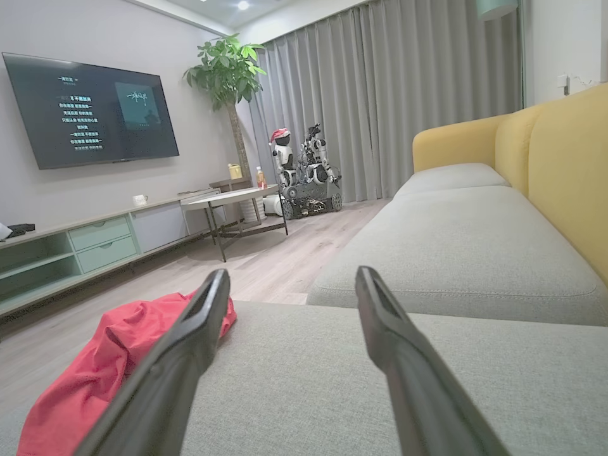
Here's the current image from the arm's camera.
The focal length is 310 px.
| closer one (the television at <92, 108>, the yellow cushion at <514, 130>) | yellow cushion |
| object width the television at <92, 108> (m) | 0.73 |
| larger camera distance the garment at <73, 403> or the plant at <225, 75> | plant |
